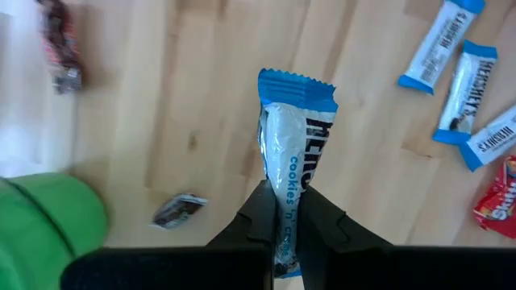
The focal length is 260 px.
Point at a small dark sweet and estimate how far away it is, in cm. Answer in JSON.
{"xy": [179, 210], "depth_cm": 29.2}
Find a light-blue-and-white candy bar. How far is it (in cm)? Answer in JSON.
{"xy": [294, 149], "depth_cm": 9.0}
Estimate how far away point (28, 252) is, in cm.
19.5
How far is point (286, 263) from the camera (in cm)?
9.1
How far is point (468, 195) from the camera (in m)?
0.27
